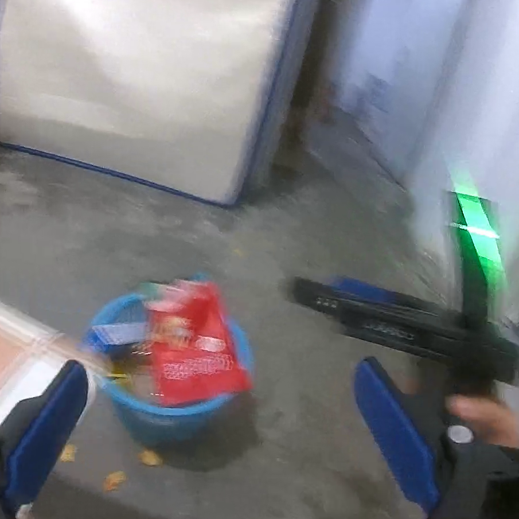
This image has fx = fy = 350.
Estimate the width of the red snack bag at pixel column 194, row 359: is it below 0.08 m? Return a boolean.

false

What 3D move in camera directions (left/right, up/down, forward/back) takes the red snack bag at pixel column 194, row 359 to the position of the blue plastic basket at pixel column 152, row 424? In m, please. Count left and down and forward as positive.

+0.063, +0.101, -0.023

